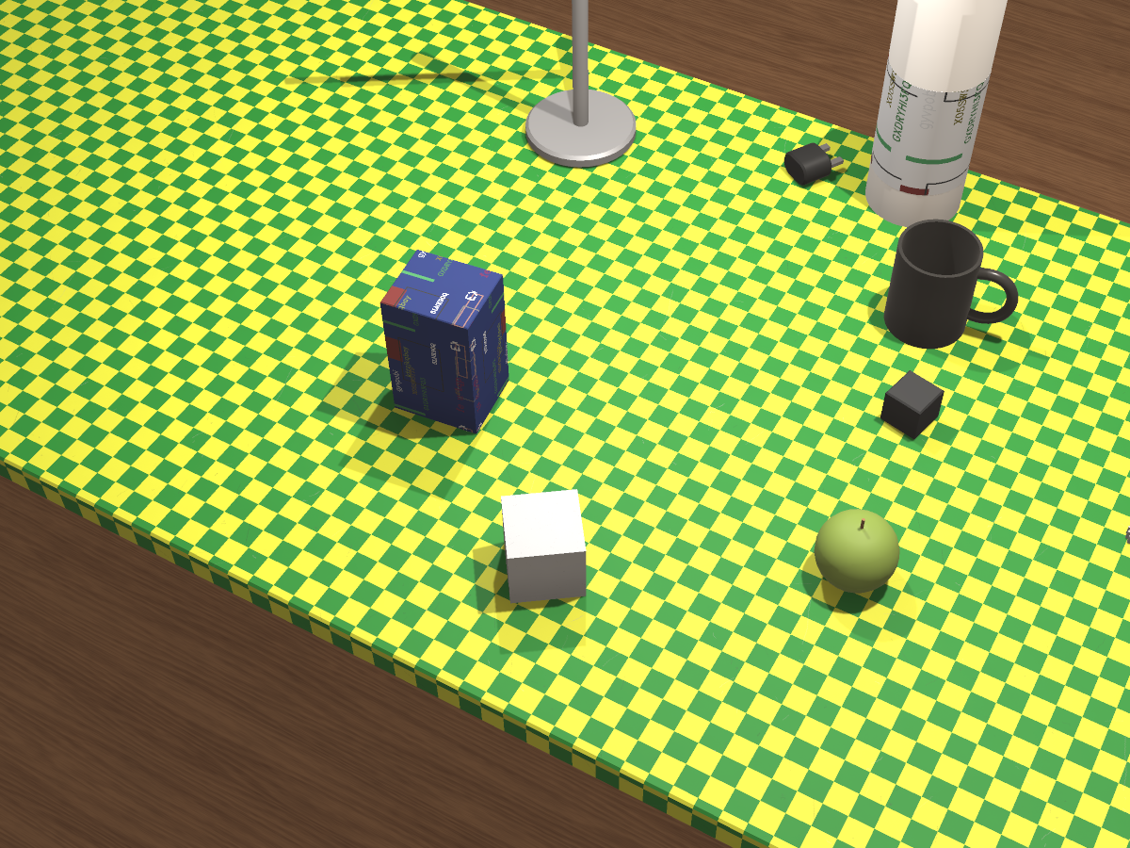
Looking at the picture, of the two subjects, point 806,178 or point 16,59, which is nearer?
point 806,178

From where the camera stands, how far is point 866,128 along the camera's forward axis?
267.6 centimetres

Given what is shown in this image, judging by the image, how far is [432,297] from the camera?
4.088 ft

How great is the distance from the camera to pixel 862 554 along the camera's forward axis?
3.845 ft

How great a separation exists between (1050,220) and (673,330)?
1.240 ft

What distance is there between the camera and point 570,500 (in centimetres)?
120.1

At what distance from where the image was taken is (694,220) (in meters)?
1.483

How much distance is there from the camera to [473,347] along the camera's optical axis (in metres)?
1.248

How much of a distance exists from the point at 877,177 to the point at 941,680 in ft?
1.665

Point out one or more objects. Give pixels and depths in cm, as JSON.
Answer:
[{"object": "mug", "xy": [936, 298], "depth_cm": 132.9}, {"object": "cube", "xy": [544, 546], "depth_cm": 117.4}]

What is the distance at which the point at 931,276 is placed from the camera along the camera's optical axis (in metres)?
1.312

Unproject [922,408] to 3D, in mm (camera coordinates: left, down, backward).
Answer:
(-287, -12, -1287)

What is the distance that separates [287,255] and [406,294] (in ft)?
0.831

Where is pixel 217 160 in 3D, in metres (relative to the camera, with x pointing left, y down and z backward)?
(0.335, -0.254, -1.547)

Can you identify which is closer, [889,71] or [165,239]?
[889,71]

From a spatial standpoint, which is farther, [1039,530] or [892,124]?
[892,124]

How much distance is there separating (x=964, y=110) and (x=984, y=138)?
1345 mm

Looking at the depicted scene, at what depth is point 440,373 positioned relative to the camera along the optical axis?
1.279 m
